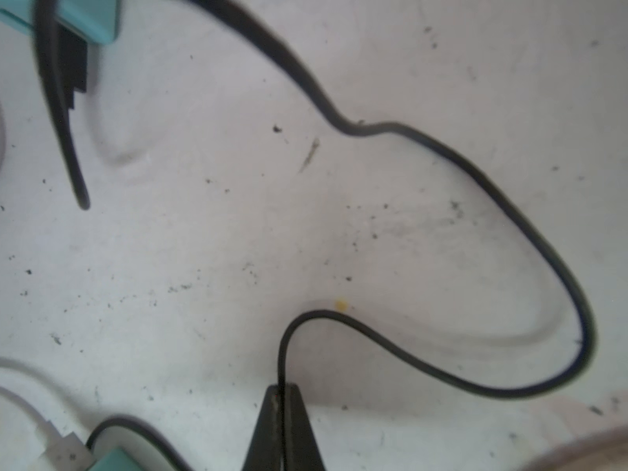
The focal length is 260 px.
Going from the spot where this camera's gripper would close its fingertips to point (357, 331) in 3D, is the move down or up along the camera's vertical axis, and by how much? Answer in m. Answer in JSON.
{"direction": "up", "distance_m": 0.023}

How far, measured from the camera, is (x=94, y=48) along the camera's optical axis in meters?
0.095

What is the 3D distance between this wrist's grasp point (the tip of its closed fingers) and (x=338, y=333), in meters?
0.031

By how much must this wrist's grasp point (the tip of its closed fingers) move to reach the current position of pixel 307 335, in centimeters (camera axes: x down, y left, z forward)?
(-2.0, -1.0, 0.5)

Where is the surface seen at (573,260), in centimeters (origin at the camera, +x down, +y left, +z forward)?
(0.7, -7.7, 8.9)

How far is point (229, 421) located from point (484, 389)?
0.306ft

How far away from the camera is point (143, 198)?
3.83 inches

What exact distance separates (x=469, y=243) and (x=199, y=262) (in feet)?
0.307

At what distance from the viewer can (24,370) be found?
105mm

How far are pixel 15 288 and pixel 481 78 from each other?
0.647 feet

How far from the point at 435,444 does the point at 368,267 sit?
0.207ft

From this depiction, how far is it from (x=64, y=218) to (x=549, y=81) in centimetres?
17.6

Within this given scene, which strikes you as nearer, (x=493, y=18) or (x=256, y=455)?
(x=256, y=455)

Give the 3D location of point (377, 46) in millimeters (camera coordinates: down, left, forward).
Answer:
(-56, -19, 89)

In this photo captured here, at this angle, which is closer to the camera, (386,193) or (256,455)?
(256,455)

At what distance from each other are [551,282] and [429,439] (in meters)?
0.062

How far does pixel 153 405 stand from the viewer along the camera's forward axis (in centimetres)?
10.2

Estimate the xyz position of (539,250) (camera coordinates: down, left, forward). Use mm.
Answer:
(5, -68, 89)

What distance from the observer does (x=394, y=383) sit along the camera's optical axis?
9.5 centimetres

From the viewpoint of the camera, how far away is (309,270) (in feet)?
0.310

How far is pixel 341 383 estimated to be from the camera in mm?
96

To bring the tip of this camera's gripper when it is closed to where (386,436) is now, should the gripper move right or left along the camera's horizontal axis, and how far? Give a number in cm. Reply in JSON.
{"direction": "right", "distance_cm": 3.8}

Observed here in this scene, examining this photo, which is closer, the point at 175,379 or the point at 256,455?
the point at 256,455

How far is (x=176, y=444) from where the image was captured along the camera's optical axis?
0.335 ft

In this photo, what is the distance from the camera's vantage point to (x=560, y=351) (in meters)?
0.091
